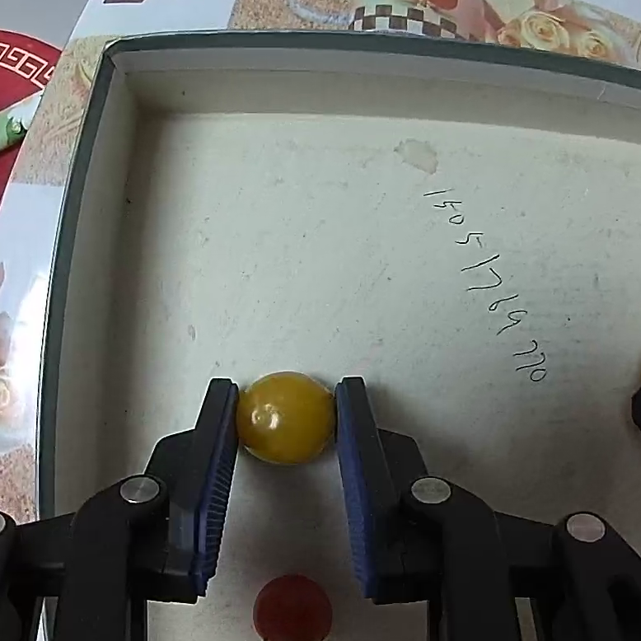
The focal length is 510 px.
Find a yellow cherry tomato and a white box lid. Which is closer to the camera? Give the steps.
Yellow cherry tomato: pixel (285, 416), depth ≈ 11.2 cm
White box lid: pixel (366, 228), depth ≈ 14.2 cm
Compare the depths: 11.2 < 14.2
Closer: yellow cherry tomato
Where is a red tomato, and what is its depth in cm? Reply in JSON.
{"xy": [292, 612], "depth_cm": 10.0}
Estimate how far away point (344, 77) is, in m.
0.139
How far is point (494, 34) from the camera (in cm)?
16.8
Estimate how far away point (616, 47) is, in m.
0.167
